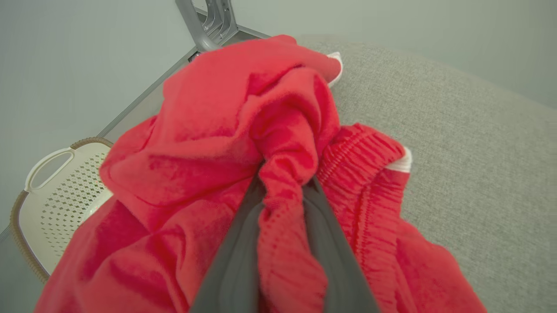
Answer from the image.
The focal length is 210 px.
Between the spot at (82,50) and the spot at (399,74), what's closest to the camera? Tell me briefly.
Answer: That's the spot at (399,74).
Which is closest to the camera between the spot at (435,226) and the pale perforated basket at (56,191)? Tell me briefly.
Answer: The closer one is the spot at (435,226).
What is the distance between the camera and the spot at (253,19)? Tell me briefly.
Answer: Somewhere near 666 millimetres.
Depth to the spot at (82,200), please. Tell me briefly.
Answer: The depth is 499 millimetres.
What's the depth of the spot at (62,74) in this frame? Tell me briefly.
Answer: The depth is 412 millimetres.
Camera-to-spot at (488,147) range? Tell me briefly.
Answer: Its depth is about 180 millimetres.
